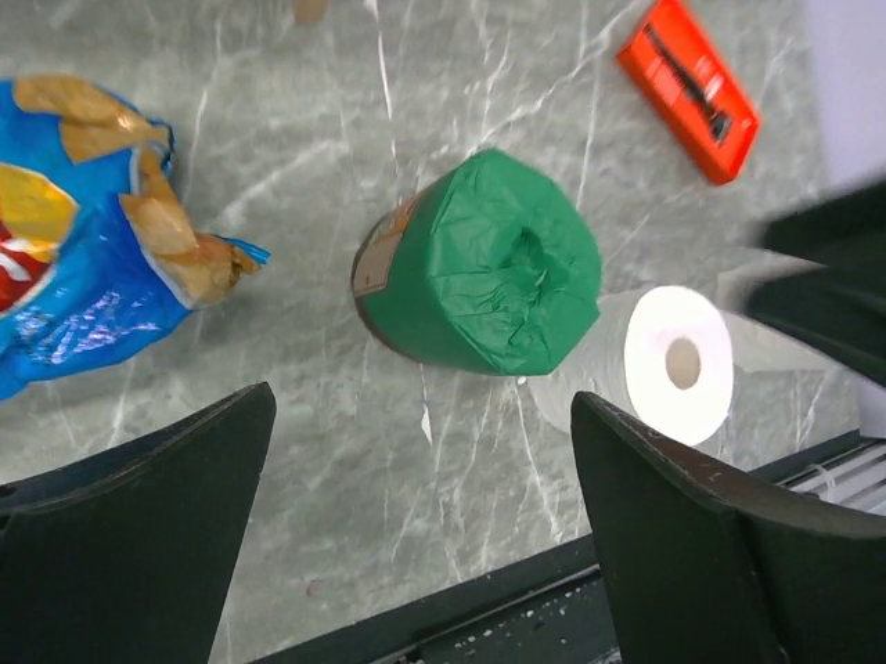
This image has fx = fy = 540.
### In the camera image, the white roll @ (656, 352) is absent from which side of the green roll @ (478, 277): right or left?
left

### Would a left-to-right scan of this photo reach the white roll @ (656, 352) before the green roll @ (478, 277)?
no

